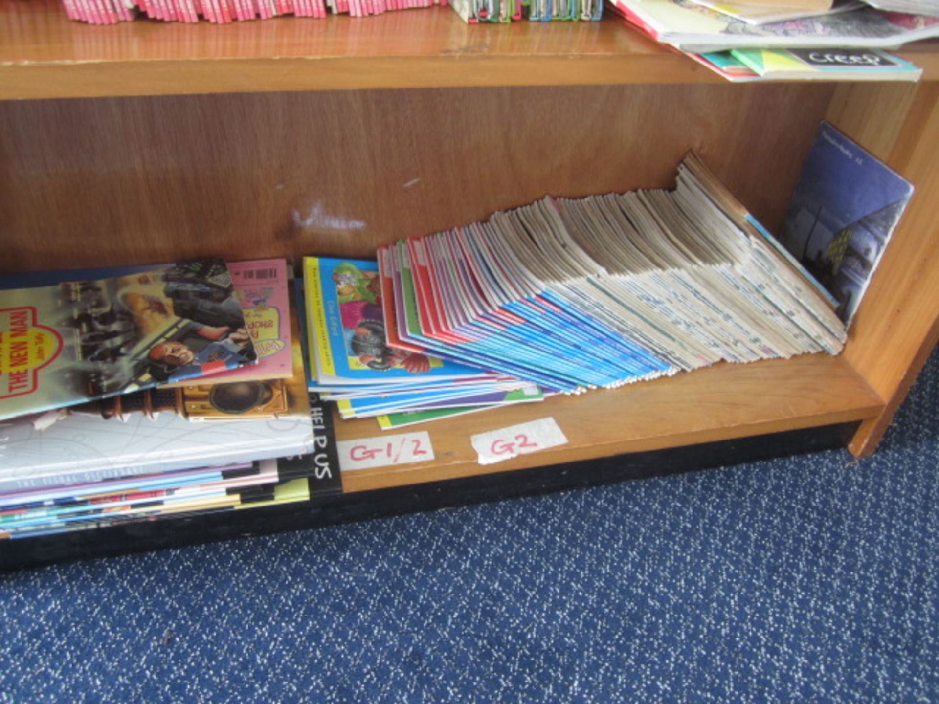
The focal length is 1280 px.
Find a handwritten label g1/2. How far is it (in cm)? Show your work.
Position in the image: (384, 451)
Endpoints: (339, 456), (432, 445)
Size in the image = sqrt((432 - 339)^2 + (456 - 445)^2) = 94 px
Actual size ≈ 8.7 cm
Distance from the camera = focal length * actual size / size in the image = 1280 * 8.7 / 94 = 118.5 cm
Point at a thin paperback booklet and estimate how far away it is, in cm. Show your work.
Position in the image: (808, 64)
Endpoints: (685, 53), (922, 71)
Size in the image = sqrt((922 - 685)^2 + (71 - 53)^2) = 238 px
Actual size ≈ 18.4 cm
Distance from the camera = focal length * actual size / size in the image = 1280 * 18.4 / 238 = 99.0 cm
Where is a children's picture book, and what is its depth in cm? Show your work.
Position in the image: (843, 216)
Endpoints: (841, 319), (847, 137)
Size in the image = sqrt((847 - 841)^2 + (319 - 137)^2) = 182 px
Actual size ≈ 18.8 cm
Distance from the camera = focal length * actual size / size in the image = 1280 * 18.8 / 182 = 132.2 cm
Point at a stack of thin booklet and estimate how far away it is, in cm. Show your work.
Position in the image: (563, 300)
Endpoints: (308, 330), (804, 270)
Size in the image = sqrt((804 - 308)^2 + (330 - 270)^2) = 500 px
Actual size ≈ 48.5 cm
Distance from the camera = focal length * actual size / size in the image = 1280 * 48.5 / 500 = 124.2 cm
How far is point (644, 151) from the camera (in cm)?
130.8
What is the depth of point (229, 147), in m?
1.193
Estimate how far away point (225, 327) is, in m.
1.176
